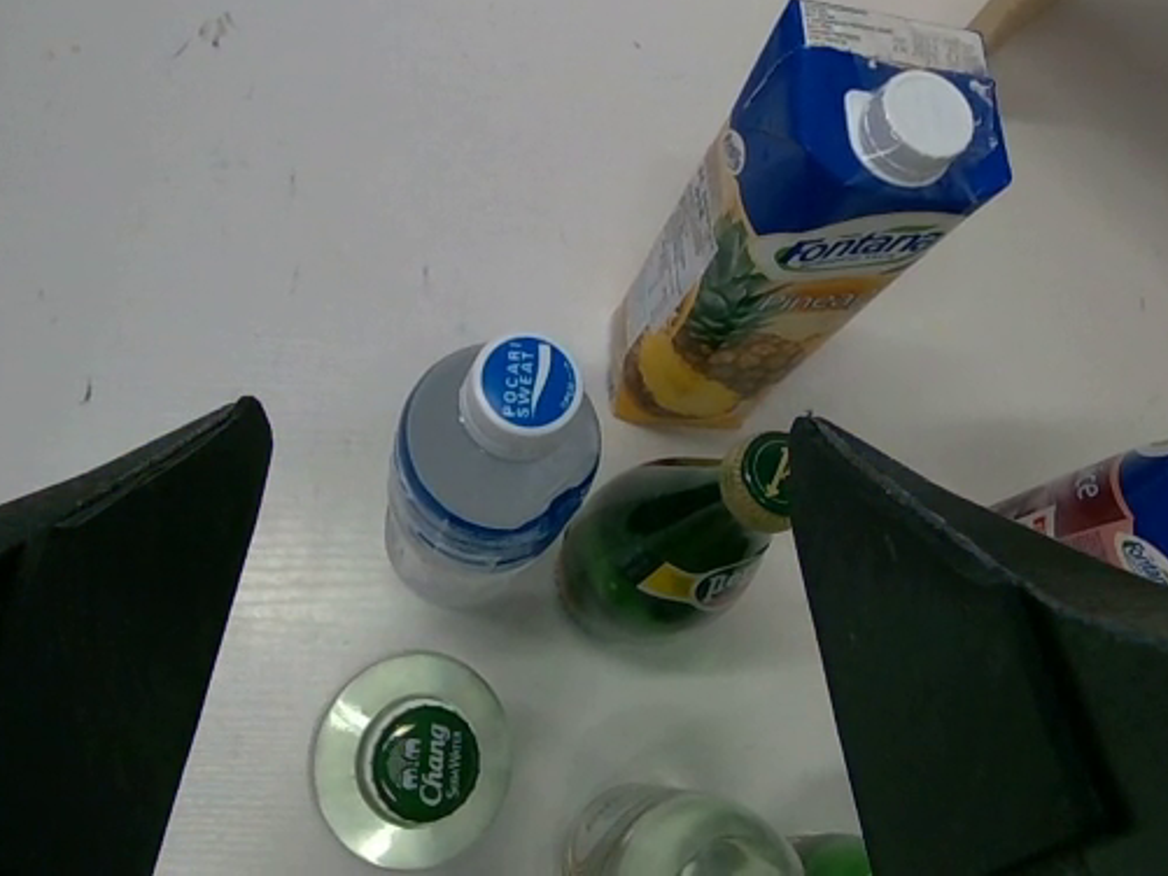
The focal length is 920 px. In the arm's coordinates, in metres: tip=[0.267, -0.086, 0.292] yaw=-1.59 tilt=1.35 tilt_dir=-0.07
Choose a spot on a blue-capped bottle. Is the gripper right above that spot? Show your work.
Blue-capped bottle: at (500, 427)
Where the gripper would land: (402, 645)
Error right in the picture: about 0.007 m
Error up in the picture: about 0.028 m
Picture right, in the arm's axes = (cos(yaw), sin(yaw)) = (cos(-1.59), sin(-1.59)) = (-0.019, -1.000)
Picture up, in the arm's axes = (-sin(yaw), cos(yaw)) = (1.000, -0.019)
Move = error right * picture right + error up * picture up = 0.007 * (-0.019, -1.000) + 0.028 * (1.000, -0.019) = (0.028, -0.008) m
Target = tip + move = (0.267, -0.086) + (0.028, -0.008) = (0.295, -0.094) m
Distance to move = sqrt(0.028^2 + (-0.008)^2) = 0.029 m
Lined up (within 0.02 m)? 0.029 >= 0.02, so no
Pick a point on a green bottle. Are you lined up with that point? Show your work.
Green bottle: at (670, 539)
Where the gripper would land: (402, 645)
Error right in the picture: about 0.079 m
Error up in the picture: about 0.024 m
Picture right, in the arm's axes = (cos(yaw), sin(yaw)) = (cos(-1.59), sin(-1.59)) = (-0.019, -1.000)
Picture up, in the arm's axes = (-sin(yaw), cos(yaw)) = (1.000, -0.019)
Move = error right * picture right + error up * picture up = 0.079 * (-0.019, -1.000) + 0.024 * (1.000, -0.019) = (0.022, -0.079) m
Target = tip + move = (0.267, -0.086) + (0.022, -0.079) = (0.289, -0.165) m
Distance to move = sqrt(0.022^2 + (-0.079)^2) = 0.082 m
Lined up (within 0.02 m)? 0.082 >= 0.02, so no
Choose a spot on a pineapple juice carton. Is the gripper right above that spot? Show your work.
Pineapple juice carton: at (856, 152)
Where the gripper would land: (402, 645)
Error right in the picture: about 0.104 m
Error up in the picture: about 0.114 m
Picture right, in the arm's axes = (cos(yaw), sin(yaw)) = (cos(-1.59), sin(-1.59)) = (-0.019, -1.000)
Picture up, in the arm's axes = (-sin(yaw), cos(yaw)) = (1.000, -0.019)
Move = error right * picture right + error up * picture up = 0.104 * (-0.019, -1.000) + 0.114 * (1.000, -0.019) = (0.112, -0.106) m
Target = tip + move = (0.267, -0.086) + (0.112, -0.106) = (0.379, -0.192) m
Distance to move = sqrt(0.112^2 + (-0.106)^2) = 0.154 m
Lined up (within 0.02 m)? 0.154 >= 0.02, so no
